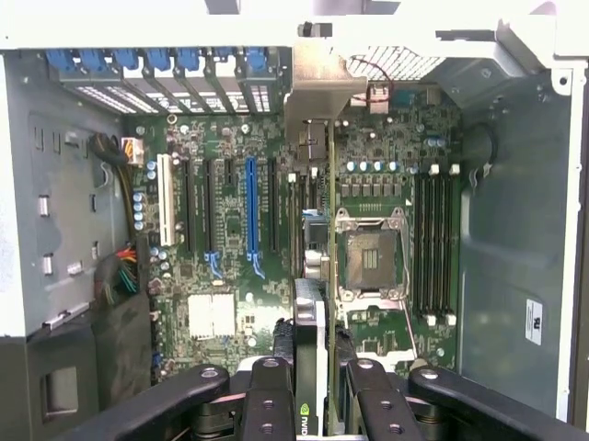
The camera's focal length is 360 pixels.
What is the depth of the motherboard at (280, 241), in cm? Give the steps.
Physical size ≈ 30.4 cm
Edges: (150, 252), (458, 228)
Apparent size = √((458 - 150)² + (252 - 228)²) = 309 px
Depth = focal length · physical size / apparent size = 360 · 30.4 / 309 = 35.4 cm
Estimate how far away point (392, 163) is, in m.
0.347
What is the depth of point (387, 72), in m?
0.290
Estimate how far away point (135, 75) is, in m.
0.238
